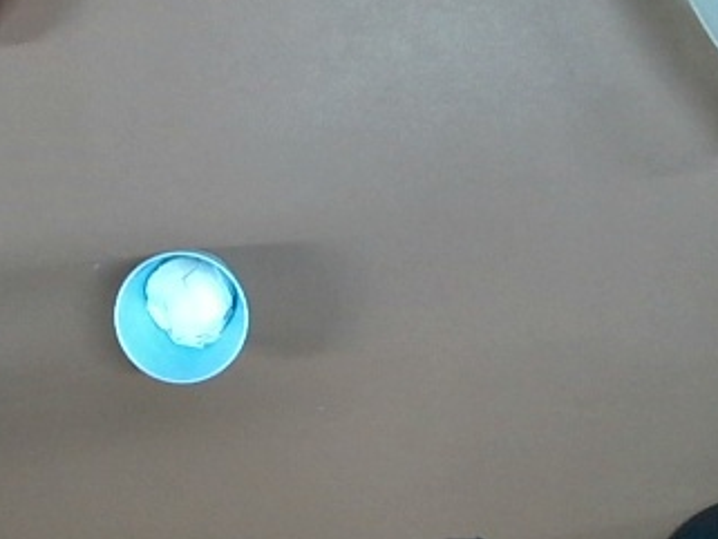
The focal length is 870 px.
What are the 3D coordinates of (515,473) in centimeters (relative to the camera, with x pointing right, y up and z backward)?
(10.4, -13.7, -60.7)

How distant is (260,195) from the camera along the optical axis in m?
0.559

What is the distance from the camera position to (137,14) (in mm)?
532

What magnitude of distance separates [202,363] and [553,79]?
28.7cm

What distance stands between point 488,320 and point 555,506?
0.139 meters

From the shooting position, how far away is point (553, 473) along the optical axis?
610mm

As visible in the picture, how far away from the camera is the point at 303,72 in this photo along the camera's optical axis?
54.9 centimetres

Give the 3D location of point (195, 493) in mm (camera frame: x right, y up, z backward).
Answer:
(-112, -153, -588)

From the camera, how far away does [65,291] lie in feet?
1.826

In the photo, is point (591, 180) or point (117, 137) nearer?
point (117, 137)

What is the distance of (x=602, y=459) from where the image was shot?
611 millimetres

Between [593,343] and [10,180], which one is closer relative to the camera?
[10,180]

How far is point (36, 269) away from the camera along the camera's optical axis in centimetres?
55.2

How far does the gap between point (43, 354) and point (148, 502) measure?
0.125 meters

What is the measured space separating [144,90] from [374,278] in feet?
0.633

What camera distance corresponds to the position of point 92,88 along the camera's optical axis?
537 mm

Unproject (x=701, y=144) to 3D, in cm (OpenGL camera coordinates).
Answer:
(21.7, 8.1, -58.2)

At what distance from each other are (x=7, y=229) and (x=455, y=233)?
293 mm

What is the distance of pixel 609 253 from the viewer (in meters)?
0.587

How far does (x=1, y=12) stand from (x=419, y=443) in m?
0.395

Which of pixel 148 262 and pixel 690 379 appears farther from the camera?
pixel 690 379
